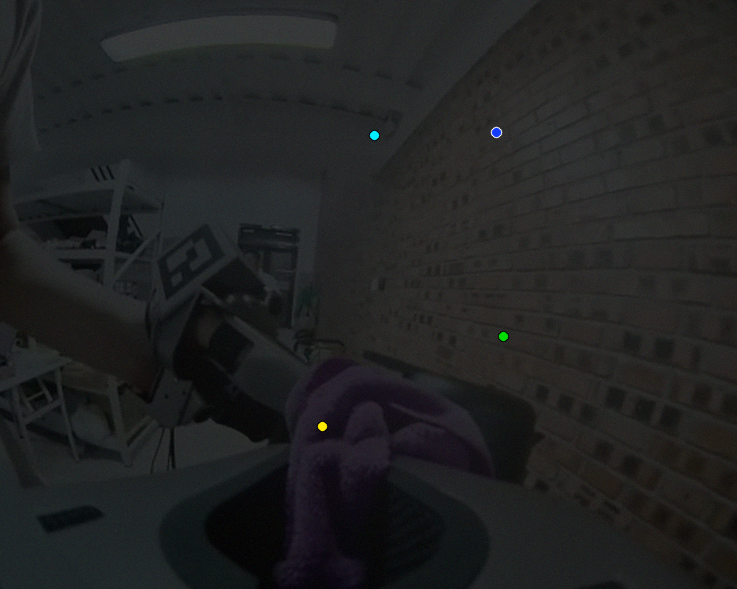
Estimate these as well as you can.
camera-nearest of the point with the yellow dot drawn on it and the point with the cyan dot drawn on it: the point with the yellow dot drawn on it
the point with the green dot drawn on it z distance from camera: 759 millimeters
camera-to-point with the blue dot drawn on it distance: 828 millimeters
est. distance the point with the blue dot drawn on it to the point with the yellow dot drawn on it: 1149 millimeters
